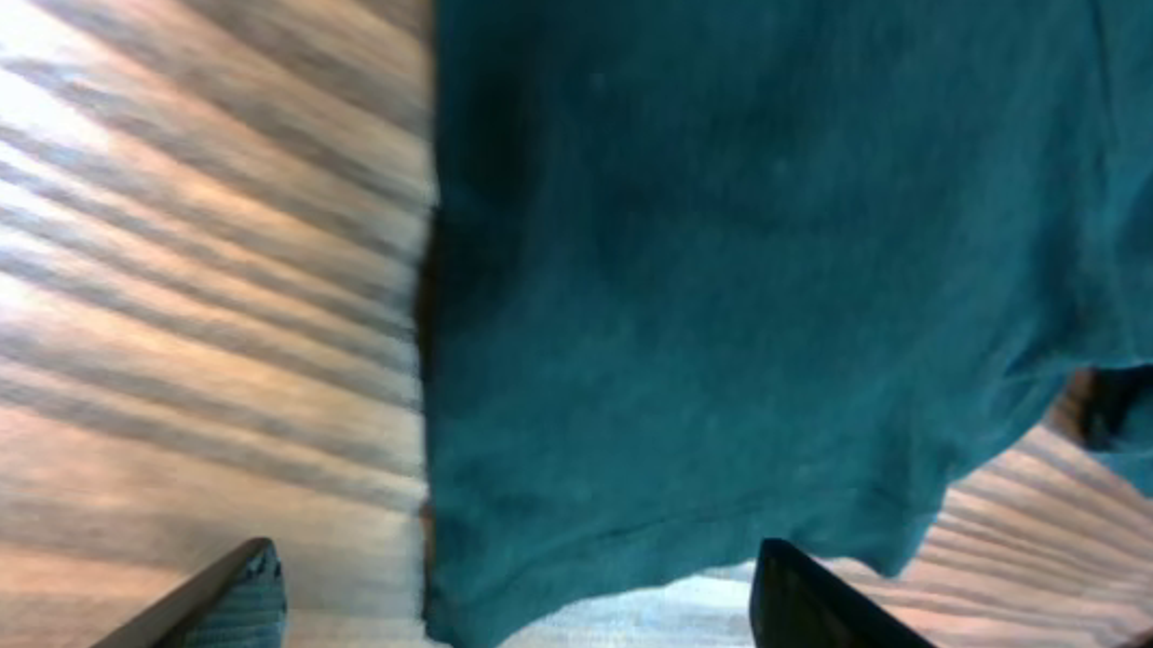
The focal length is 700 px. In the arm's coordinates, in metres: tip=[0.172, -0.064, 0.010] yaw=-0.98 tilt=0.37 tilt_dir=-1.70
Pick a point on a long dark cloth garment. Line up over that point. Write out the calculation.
Long dark cloth garment: pixel (828, 152)
Spot straight below the gripper: (474, 436)
Error right in the image ≈ 0.053 m
Error up in the image ≈ 0.044 m
Image right, in the arm's axes = (cos(yaw), sin(yaw)) = (cos(-0.98), sin(-0.98)) = (0.557, -0.830)
Image up, in the arm's axes = (-sin(yaw), cos(yaw)) = (0.830, 0.557)
Move = error right × image right + error up × image up = 0.053 × (0.557, -0.830) + 0.044 × (0.830, 0.557) = (0.066, -0.019) m
Target = tip + move = (0.172, -0.064) + (0.066, -0.019) = (0.238, -0.083) m
Length of the move = √(0.066² + (-0.019)²) = 0.069 m
Lined up before the move (within 0.02 m)? 0.069 ≥ 0.02, so no
